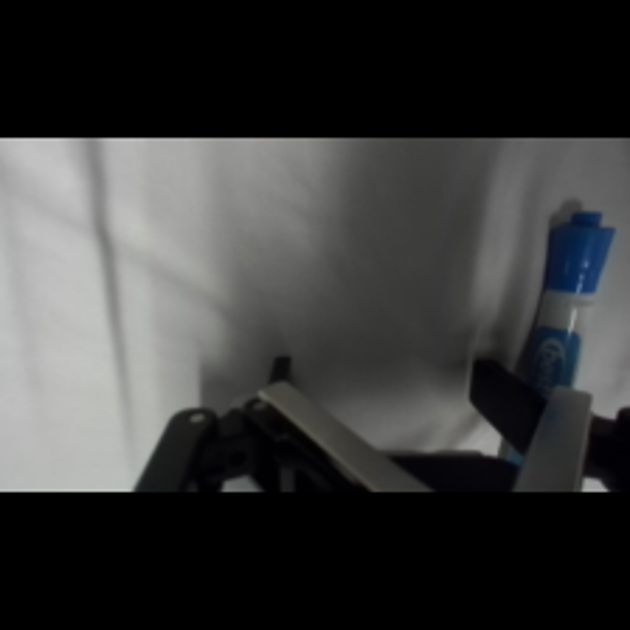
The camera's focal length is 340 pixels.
So how far away from us is the blue pen @ (566, 310) in this picture (inches)? 5.0
So how far away from us is the point at (108, 198) in this picture (inches)? 5.0
What's the camera's distance to the point at (330, 465) (inches)? 3.2
